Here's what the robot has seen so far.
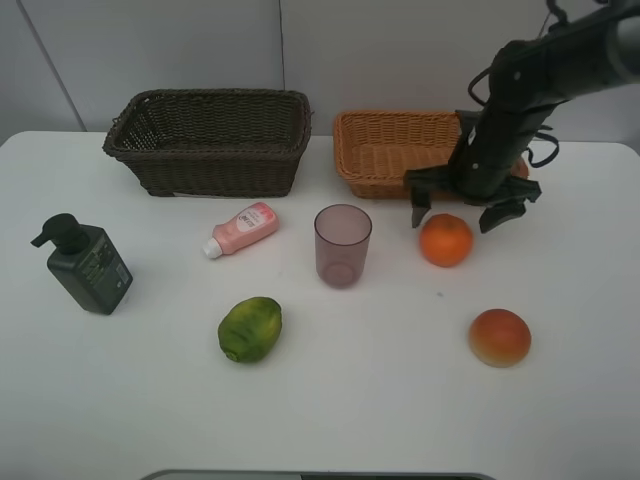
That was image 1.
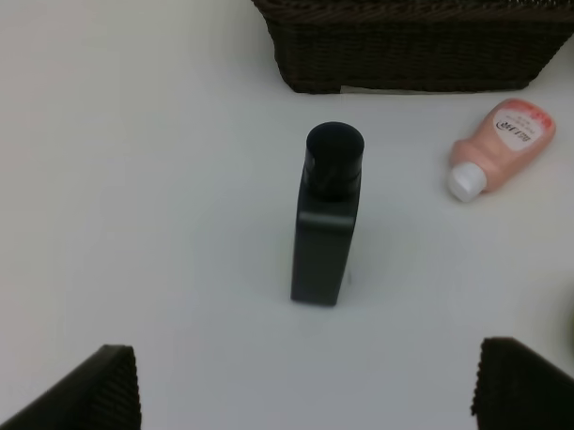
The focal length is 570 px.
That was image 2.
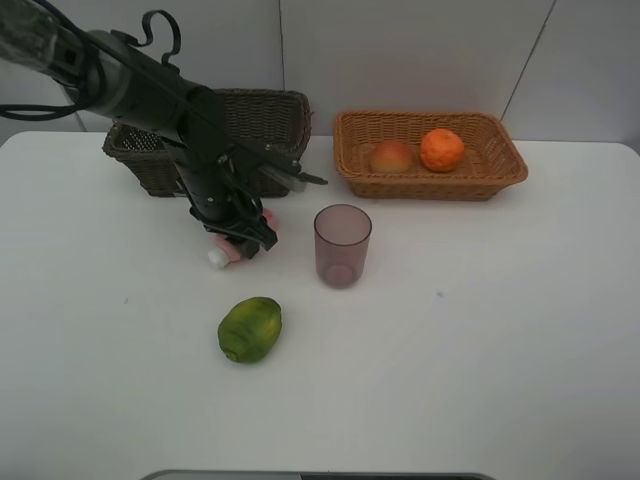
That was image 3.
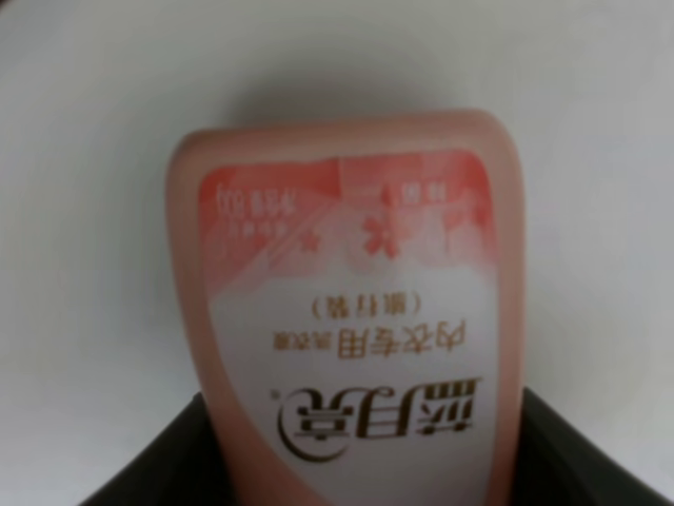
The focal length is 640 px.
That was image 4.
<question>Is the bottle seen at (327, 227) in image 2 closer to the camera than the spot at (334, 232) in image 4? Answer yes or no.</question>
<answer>No.</answer>
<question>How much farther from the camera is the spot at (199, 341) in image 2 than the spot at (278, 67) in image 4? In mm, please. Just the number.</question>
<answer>267</answer>
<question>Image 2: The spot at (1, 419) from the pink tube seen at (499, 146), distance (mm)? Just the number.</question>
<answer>403</answer>
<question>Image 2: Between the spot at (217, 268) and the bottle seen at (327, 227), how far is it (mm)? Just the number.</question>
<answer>127</answer>
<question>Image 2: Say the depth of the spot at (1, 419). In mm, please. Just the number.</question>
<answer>347</answer>
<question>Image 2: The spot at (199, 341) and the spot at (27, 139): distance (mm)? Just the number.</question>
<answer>238</answer>
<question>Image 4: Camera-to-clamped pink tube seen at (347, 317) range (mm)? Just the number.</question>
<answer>85</answer>
